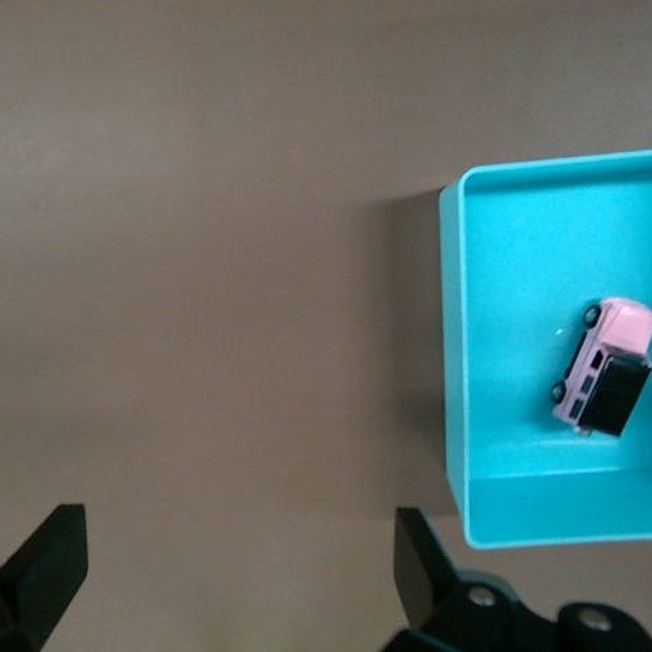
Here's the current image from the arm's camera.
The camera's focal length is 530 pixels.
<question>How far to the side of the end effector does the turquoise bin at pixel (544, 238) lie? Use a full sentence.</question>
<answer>Relative to the jaws, the side-to-side position of the turquoise bin is 9.5in to the right.</answer>
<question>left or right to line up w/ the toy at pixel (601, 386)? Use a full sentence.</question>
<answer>To line up with the toy at pixel (601, 386), the gripper must shift right.</answer>
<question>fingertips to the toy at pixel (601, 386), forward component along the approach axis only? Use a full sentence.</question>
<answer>To be level with the toy at pixel (601, 386), the gripper must still advance 11.0in.</answer>
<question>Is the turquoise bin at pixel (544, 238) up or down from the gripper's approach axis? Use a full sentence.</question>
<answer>In the tool frame, pointing straight at the turquoise bin at pixel (544, 238) requires the gripper to move up.</answer>
